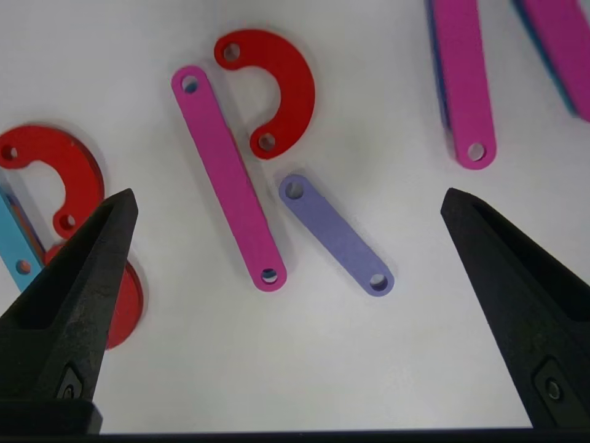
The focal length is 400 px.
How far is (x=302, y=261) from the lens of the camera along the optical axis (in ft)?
0.765

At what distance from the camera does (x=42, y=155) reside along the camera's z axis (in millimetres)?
212

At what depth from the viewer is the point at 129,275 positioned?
22.6 centimetres

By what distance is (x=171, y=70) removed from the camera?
0.212 metres

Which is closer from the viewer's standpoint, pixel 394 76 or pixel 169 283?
pixel 394 76

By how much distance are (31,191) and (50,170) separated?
0.018m

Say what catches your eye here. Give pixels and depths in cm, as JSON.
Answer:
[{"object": "blue strip", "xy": [0, 229], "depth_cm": 21.5}, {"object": "pink strip", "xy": [229, 179], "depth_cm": 21.4}, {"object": "purple strip", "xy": [337, 235], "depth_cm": 22.6}]

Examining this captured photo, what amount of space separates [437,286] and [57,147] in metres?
0.231

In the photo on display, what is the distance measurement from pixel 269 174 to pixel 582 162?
0.168m

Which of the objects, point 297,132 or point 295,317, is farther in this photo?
point 295,317

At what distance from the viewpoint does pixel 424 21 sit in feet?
0.685

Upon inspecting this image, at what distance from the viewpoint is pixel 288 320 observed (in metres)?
0.240

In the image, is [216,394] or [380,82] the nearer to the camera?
[380,82]

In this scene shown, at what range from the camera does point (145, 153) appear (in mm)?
220

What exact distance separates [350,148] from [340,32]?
0.060 m

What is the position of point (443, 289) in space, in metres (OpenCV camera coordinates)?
(0.085, 0.039, 0.237)

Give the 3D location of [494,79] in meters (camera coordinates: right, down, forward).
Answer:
(0.104, -0.075, 0.215)

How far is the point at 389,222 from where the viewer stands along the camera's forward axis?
22.9cm
